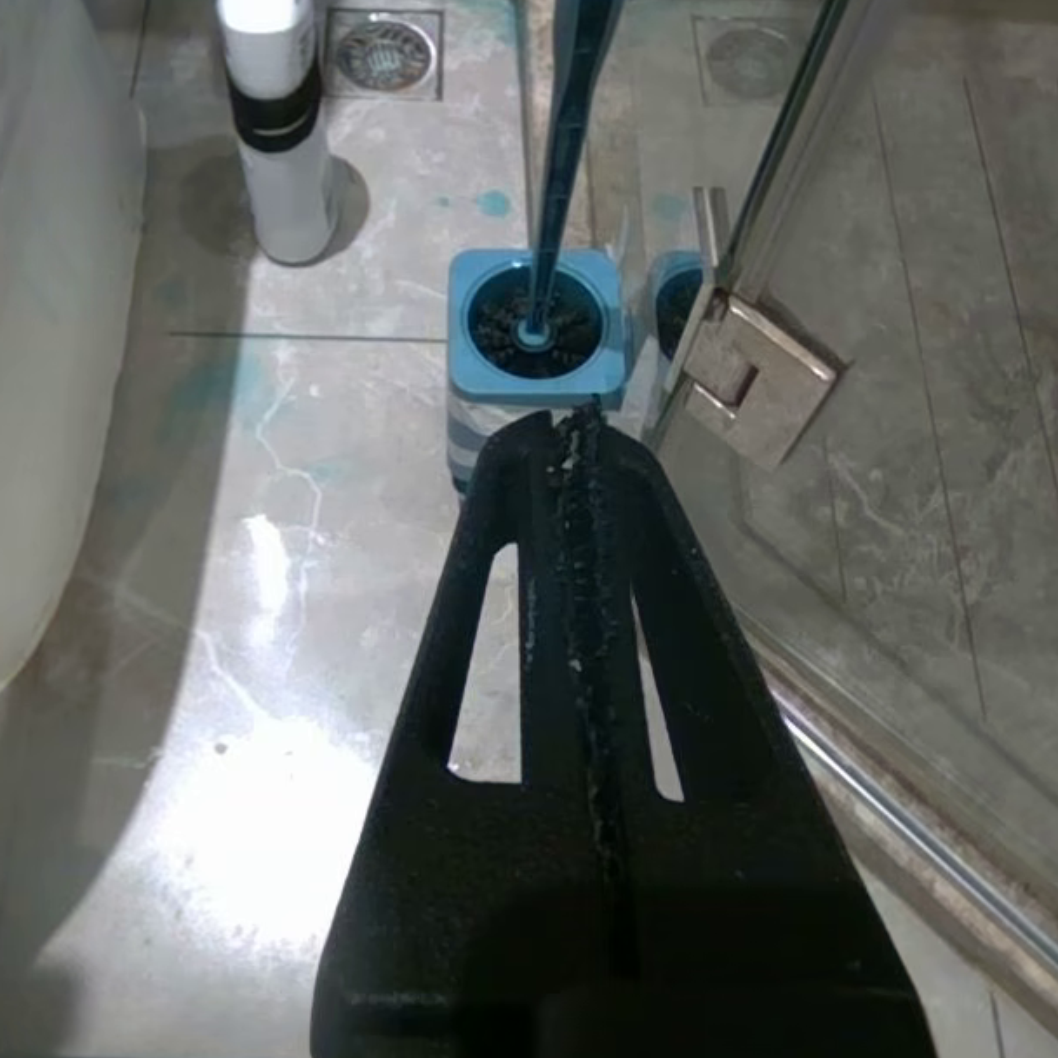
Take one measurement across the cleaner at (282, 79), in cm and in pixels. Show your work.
Physical size ≈ 5.8 cm
Edge pixels: (230, 88), (321, 74)
Apparent size = √((321 − 230)² + (88 − 74)²) = 92 px
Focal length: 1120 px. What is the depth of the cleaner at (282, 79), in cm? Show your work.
Depth = focal length × physical size ÷ apparent size = 1120 × 5.8 ÷ 92 = 70.6 cm
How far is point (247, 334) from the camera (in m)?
0.81
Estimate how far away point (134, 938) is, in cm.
64.5
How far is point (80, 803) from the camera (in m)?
0.68
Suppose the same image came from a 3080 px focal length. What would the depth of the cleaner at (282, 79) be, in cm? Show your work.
Depth = focal length × physical size ÷ apparent size = 3080 × 5.8 ÷ 92 = 194.2 cm
